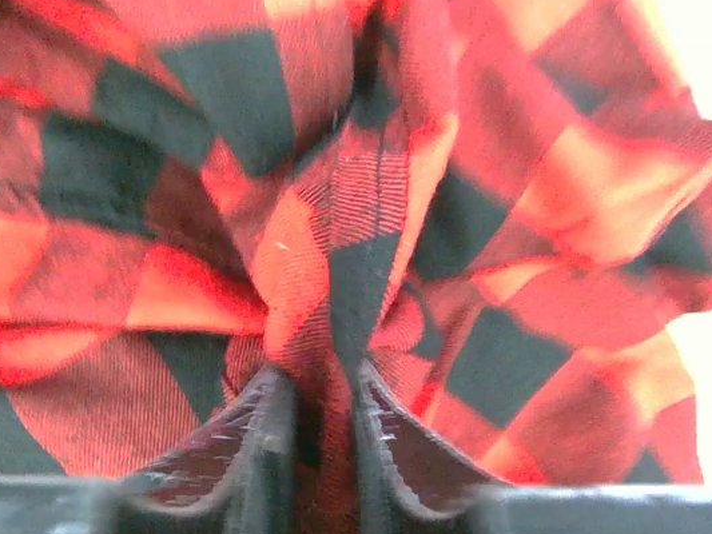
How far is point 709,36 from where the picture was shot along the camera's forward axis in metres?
0.214

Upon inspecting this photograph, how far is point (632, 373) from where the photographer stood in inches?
7.73

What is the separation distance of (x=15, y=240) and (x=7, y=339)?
1.11 inches

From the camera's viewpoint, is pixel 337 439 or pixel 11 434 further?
pixel 11 434

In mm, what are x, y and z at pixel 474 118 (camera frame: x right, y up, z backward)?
(35, 43, -171)

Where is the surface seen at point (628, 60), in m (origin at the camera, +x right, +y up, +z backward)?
(0.086, 0.065, -0.187)

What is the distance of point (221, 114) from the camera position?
12.7cm

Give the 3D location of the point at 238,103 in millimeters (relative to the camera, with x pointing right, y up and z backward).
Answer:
(-26, 36, -127)

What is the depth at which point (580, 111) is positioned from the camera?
0.177m

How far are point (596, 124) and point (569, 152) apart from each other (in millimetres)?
17

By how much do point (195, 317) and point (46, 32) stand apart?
85mm

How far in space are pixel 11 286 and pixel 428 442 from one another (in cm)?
13.1

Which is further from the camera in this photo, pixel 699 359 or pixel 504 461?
pixel 699 359

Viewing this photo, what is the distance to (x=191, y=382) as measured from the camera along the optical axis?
16.4 cm

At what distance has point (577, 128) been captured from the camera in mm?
171

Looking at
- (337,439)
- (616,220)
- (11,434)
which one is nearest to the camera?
(337,439)

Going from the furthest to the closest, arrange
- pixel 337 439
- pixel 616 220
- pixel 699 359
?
pixel 699 359
pixel 616 220
pixel 337 439

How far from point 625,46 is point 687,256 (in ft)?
0.233

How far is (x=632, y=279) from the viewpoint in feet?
0.637

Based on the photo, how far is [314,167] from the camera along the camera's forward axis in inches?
4.92

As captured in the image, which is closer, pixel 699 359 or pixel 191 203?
pixel 191 203

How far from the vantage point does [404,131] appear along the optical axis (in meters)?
0.125

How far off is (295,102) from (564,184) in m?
0.086
